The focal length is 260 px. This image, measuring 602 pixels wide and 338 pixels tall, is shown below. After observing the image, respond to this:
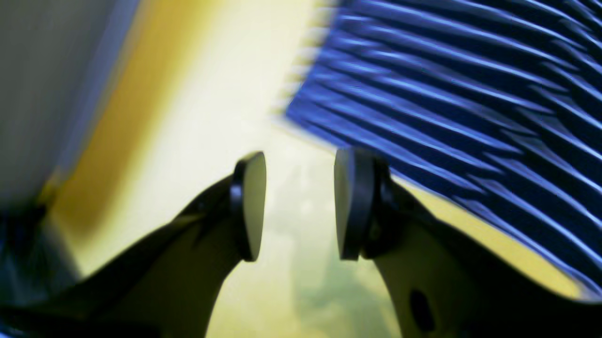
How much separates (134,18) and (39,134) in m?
0.256

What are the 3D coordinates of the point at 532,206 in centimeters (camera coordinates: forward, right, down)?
(24.9, 22.3, 3.5)

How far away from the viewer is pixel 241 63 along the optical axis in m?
0.346

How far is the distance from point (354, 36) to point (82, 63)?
448 mm

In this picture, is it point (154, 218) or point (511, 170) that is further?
point (154, 218)

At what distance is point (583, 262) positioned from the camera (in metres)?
0.235

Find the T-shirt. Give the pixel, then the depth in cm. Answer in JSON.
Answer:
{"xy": [447, 103], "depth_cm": 27.1}

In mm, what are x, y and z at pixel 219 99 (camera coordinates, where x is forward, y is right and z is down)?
(358, -121, -101)

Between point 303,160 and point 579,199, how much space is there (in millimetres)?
278

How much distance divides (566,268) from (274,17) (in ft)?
1.382

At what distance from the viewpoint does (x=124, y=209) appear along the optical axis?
1.354 ft

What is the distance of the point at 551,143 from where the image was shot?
0.243 metres

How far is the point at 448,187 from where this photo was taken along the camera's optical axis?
27.1 centimetres

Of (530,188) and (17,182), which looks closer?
(530,188)

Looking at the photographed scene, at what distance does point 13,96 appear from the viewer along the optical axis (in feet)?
1.256

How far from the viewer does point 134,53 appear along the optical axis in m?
0.401

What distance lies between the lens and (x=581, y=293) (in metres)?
0.235
